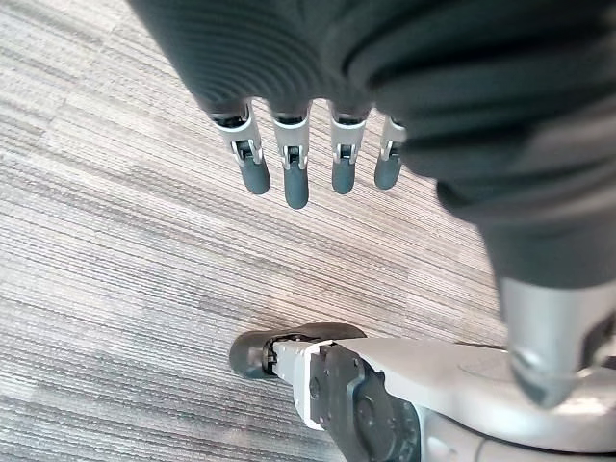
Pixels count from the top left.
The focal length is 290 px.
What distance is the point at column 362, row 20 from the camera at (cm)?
Close to 4.5 cm.
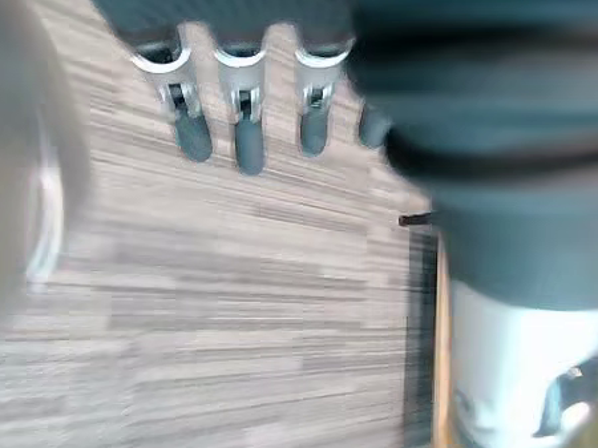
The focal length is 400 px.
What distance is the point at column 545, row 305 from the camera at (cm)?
Close to 6.3 cm.
